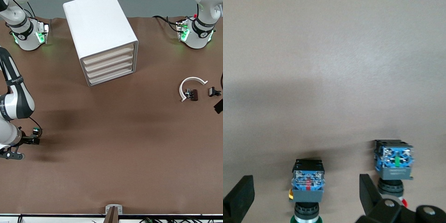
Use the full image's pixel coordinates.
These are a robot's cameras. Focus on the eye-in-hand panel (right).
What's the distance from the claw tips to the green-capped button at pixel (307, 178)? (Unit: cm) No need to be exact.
Approximately 3 centimetres.

